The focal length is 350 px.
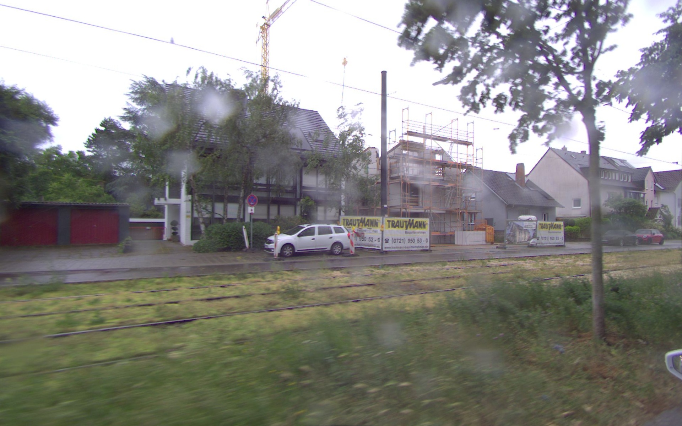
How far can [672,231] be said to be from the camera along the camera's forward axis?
154ft

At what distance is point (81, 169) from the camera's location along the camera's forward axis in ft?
156

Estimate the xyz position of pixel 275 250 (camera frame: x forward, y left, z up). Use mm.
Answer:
(15448, 3024, -1469)

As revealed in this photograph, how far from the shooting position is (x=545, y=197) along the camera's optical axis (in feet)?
134

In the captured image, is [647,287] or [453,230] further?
[453,230]

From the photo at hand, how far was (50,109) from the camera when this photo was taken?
20899 millimetres

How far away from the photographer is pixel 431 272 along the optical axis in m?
11.0

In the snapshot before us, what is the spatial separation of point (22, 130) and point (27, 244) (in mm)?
6058

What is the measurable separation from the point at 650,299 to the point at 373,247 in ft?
51.0

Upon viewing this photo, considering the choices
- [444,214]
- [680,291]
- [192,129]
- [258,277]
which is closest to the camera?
[680,291]

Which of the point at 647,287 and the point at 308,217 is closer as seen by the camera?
the point at 647,287

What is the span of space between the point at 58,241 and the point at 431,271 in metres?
21.6

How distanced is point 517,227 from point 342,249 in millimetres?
14172

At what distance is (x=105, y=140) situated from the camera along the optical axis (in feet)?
146

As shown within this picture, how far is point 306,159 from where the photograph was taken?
2364 cm

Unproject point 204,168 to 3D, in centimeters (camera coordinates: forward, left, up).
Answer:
(1702, 680, 221)

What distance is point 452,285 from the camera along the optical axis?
337 inches

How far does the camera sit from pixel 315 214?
86.9 feet

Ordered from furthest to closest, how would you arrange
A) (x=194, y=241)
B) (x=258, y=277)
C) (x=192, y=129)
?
(x=194, y=241), (x=192, y=129), (x=258, y=277)

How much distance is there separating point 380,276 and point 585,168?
155 ft

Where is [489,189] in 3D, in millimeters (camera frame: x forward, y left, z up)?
(38555, -16063, 2757)

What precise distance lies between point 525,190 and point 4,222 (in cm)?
4511

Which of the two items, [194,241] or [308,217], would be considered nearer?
[194,241]
